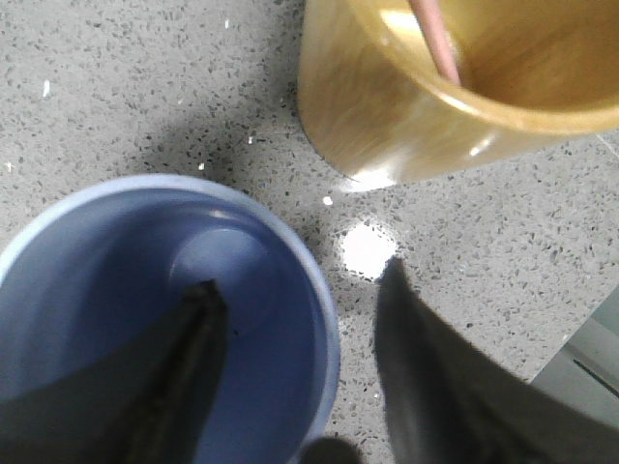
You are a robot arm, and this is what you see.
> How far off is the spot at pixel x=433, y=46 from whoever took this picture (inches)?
About 5.4 in
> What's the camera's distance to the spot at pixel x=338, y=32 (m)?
About 0.090 m
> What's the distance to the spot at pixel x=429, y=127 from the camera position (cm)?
About 9.2 cm
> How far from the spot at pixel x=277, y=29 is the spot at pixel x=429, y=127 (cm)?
About 13.8 cm
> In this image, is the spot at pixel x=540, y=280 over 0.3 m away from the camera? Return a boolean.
False
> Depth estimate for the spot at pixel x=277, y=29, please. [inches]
About 8.2 in
